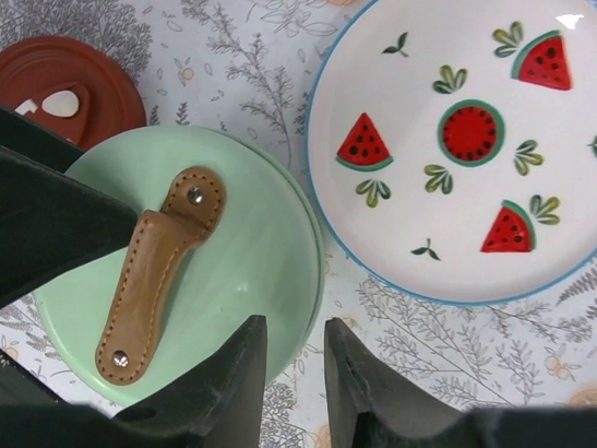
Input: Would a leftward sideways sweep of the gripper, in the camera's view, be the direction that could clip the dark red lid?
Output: yes
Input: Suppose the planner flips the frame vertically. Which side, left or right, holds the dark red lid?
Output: left
